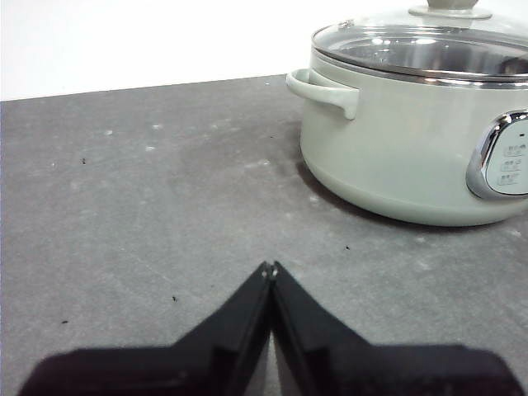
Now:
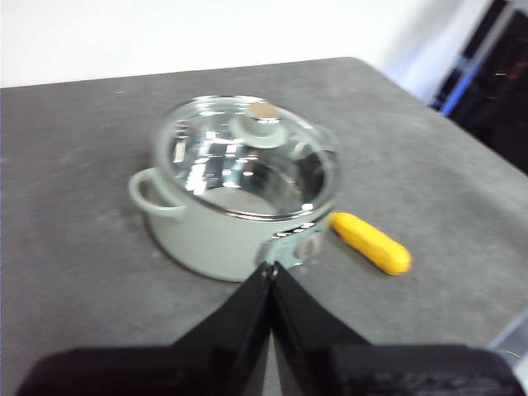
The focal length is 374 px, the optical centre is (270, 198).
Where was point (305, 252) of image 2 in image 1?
out of view
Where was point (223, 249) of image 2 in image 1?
[416, 151]
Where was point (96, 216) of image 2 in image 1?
[245, 165]
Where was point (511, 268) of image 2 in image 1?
out of view
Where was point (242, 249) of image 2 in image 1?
[447, 147]
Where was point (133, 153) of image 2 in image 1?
[282, 121]
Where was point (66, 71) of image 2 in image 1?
[220, 69]
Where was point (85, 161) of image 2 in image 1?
[235, 126]
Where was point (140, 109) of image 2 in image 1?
[289, 92]
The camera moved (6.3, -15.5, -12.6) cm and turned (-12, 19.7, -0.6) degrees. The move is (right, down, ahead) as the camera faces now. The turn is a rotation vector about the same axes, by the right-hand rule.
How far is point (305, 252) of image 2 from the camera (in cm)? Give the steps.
Same point in image 1: out of view, so can't triangulate
Depth ≈ 44.9 cm
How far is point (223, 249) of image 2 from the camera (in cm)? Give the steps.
Same point in image 1: (416, 151)
Lens distortion: small
Corrected for the turn = (416, 151) rotated by (12, -19.7, 0.6) degrees = (285, 75)
Parallax in y = 75 - 249 = -174 px
Pixels from centre = 75 - 198 = -123 px
Depth = (focal length × move down - pixels from centre × move ahead) / parallax = (374 × (-15.5) - (-123) × (-12.6)) / (-174) = (-5797 - 1549.8) / (-174) = -7346.8 / (-174) = 42.2 cm
